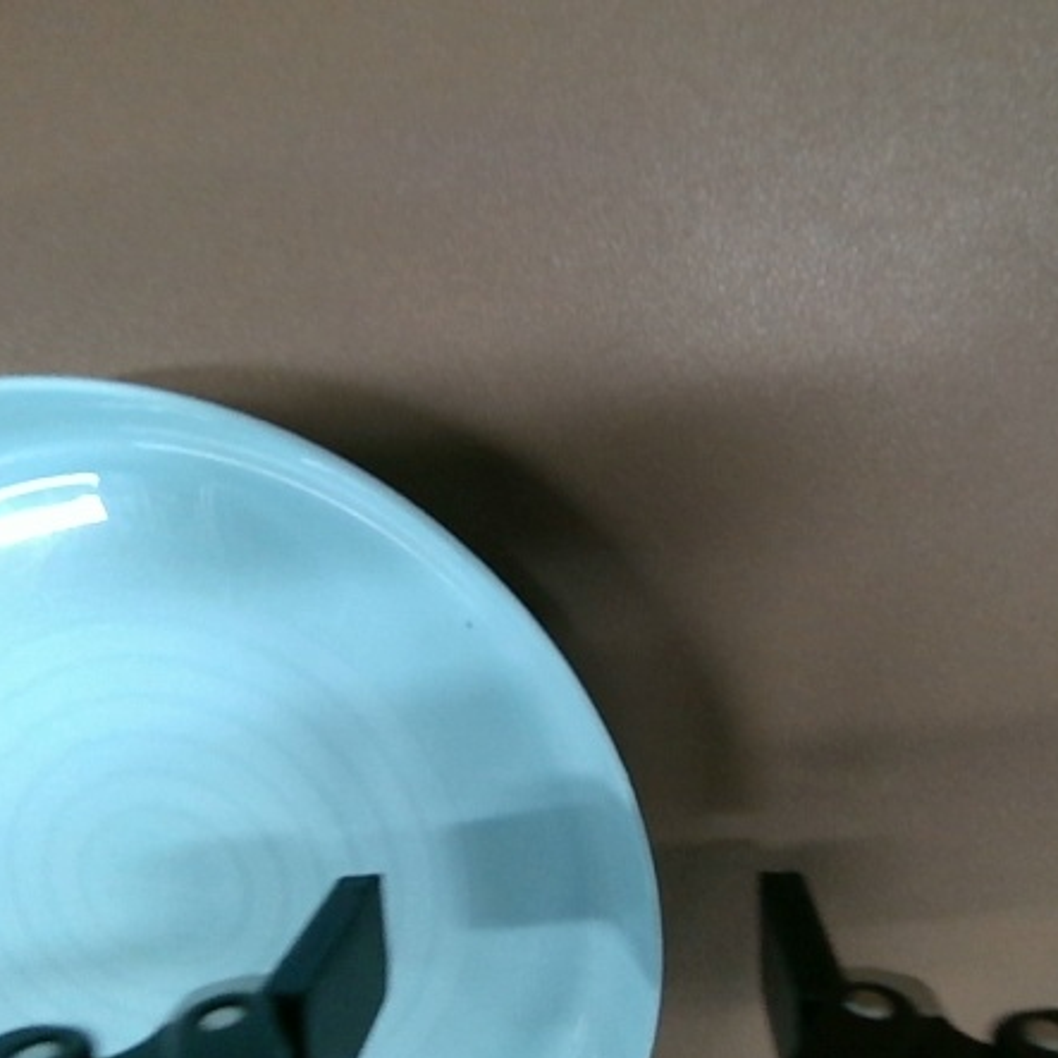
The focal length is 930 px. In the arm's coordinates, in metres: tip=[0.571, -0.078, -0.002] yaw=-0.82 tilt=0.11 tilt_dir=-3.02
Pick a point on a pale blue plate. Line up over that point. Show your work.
Pale blue plate: at (187, 679)
Going straight down, the gripper lands at: (573, 900)
Gap right in the image ≈ -0.069 m
Gap up in the image ≈ 0.041 m
Image right, in the arm's axes = (cos(yaw), sin(yaw)) = (cos(-0.82), sin(-0.82)) = (0.682, -0.731)
Image up, in the arm's axes = (-sin(yaw), cos(yaw)) = (0.731, 0.682)
Move = gap right * image right + gap up * image up = -0.069 * (0.682, -0.731) + 0.041 * (0.731, 0.682) = (-0.017, 0.078) m
Target = tip + move = (0.571, -0.078) + (-0.017, 0.078) = (0.554, 0.000) m
Distance to move = sqrt((-0.017)^2 + 0.078^2) = 0.080 m
Lined up before the move (within 0.02 m)? 0.080 >= 0.02, so no
